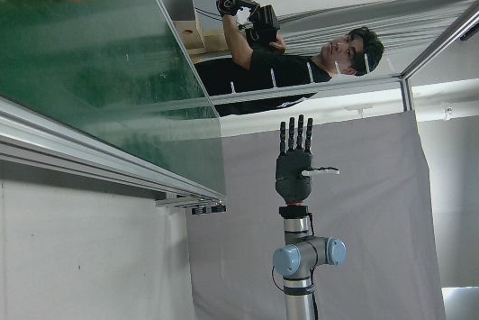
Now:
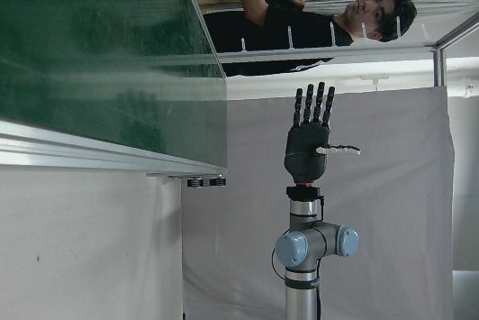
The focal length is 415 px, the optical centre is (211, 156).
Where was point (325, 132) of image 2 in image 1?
[308, 157]
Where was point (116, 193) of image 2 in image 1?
[132, 220]
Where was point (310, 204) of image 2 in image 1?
[300, 221]
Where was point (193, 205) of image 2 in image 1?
[198, 235]
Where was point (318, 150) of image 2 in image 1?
[303, 173]
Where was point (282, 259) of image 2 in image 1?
[279, 269]
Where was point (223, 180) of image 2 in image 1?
[224, 207]
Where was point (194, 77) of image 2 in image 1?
[192, 118]
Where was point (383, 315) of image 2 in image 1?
out of view
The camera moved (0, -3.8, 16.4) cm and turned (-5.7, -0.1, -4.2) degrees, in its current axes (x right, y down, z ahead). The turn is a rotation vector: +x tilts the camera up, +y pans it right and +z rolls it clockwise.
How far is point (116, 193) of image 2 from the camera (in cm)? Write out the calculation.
In image 1: (132, 220)
Lens distortion: small
With the camera's turn undone = (132, 220) rotated by (5.7, 0.1, 4.2) degrees = (131, 172)
Disparity in y = 172 − 193 = -21 px
Pixels from centre = 172 − 156 = 16 px
Depth = (focal length × move down − pixels from centre × move ahead) / disparity = (415 × (-3.8) − 16 × 16.4) / (-21) = (-1577 − 262.4) / (-21) = -1839.4 / (-21) = 87.6 cm
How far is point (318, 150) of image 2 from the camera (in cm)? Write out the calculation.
In image 1: (303, 173)
Lens distortion: small
With the camera's turn undone = (303, 173) rotated by (5.7, 0.1, 4.2) degrees = (304, 138)
Disparity in x = 304 − 318 = -14 px
Pixels from centre = 304 − 211 = 93 px
Depth = (focal length × move right − pixels from centre × move ahead) / disparity = (415 × 0 − 93 × 16.4) / (-14) = (0 − 1525.2) / (-14) = -1525.2 / (-14) = 108.9 cm
